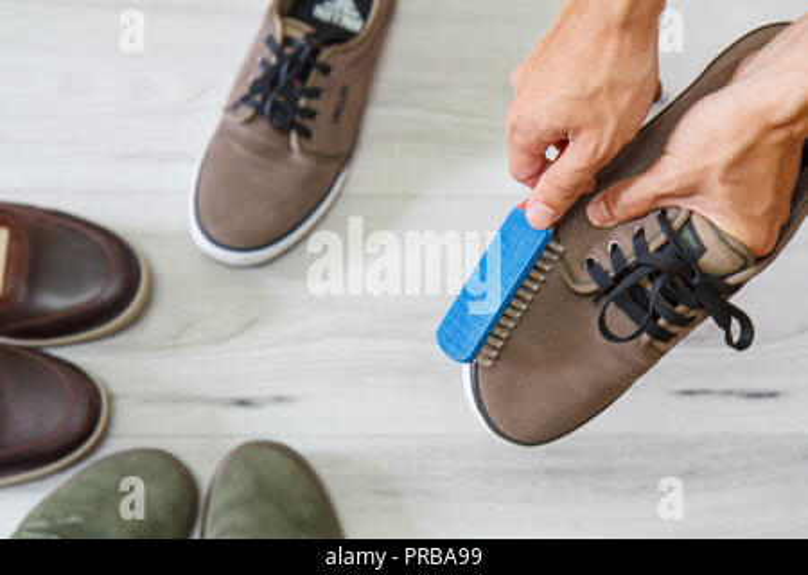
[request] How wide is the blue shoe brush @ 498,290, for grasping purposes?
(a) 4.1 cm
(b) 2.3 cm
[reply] a
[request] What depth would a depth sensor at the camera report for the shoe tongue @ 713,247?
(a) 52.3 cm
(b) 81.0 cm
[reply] a
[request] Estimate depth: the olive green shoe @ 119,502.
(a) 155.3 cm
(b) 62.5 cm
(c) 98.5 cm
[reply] b
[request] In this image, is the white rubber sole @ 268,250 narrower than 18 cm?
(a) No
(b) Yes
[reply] b
